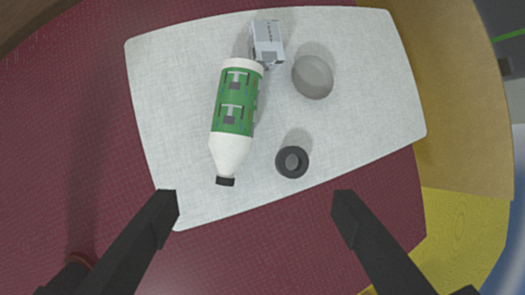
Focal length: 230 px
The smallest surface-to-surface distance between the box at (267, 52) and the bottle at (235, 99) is 6 millimetres.
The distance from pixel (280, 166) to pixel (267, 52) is 191 millimetres.
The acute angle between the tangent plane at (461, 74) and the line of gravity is 0 deg.
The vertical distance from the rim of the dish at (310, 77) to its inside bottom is 17 millimetres.
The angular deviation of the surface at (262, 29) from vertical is 90 deg.
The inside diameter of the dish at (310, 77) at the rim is 86 millimetres.
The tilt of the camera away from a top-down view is 13 deg.
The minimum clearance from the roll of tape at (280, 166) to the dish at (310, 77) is 87 millimetres.
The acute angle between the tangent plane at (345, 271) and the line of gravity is 90 deg.
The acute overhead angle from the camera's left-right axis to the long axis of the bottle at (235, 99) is 82 deg.
